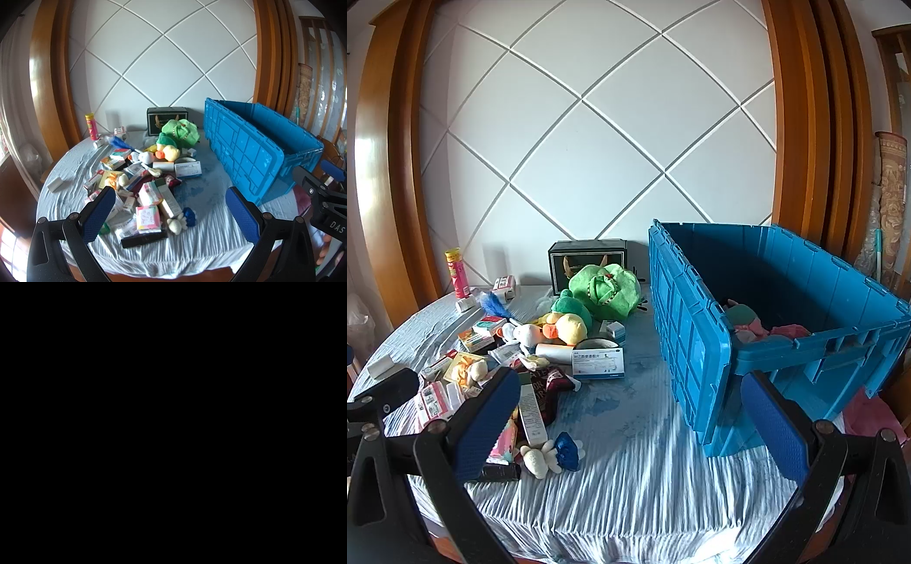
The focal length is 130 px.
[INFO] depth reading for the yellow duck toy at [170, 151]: 24.2in
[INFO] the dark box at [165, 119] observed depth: 34.0in
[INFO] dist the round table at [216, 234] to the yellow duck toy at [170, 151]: 15.8in
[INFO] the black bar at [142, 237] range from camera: 13.3in
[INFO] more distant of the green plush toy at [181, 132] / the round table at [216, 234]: the green plush toy
